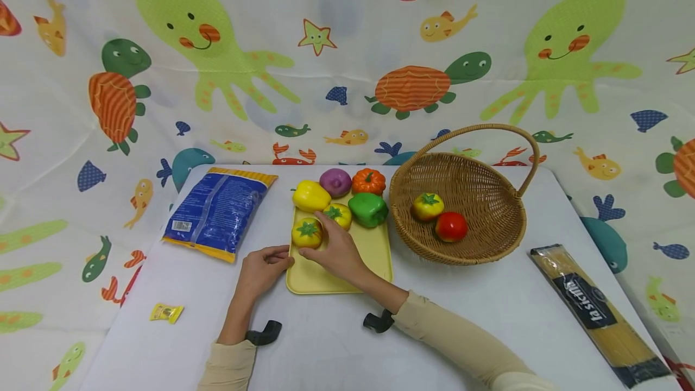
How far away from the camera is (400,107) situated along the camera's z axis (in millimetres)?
543

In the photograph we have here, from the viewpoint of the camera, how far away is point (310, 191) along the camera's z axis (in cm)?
59.3

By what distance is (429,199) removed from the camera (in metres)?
0.571

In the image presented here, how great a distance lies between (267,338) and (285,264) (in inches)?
5.61

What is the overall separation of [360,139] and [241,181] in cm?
31.1

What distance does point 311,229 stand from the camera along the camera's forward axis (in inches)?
21.06

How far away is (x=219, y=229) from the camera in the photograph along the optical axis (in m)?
0.559

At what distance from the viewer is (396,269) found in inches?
21.26

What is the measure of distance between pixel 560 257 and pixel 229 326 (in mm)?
649

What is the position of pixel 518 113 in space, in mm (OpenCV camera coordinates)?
(365, -204, 562)

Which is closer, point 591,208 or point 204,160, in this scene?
point 591,208

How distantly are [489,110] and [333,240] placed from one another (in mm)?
453

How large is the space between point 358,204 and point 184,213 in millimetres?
387

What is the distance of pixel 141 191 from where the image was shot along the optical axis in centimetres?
52.7

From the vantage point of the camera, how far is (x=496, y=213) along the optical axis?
1.821ft

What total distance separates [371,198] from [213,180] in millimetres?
384

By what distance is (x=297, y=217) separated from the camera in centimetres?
61.4

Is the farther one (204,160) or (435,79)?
(204,160)

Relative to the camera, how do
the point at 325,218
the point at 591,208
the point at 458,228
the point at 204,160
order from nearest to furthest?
the point at 325,218, the point at 458,228, the point at 591,208, the point at 204,160

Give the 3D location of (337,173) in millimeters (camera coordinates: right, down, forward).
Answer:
(-38, -62, 610)

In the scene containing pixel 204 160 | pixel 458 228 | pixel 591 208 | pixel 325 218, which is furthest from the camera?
pixel 204 160

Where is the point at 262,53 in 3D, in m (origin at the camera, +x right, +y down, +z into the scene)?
(-0.162, -0.281, 0.451)

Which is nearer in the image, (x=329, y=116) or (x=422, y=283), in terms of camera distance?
(x=422, y=283)
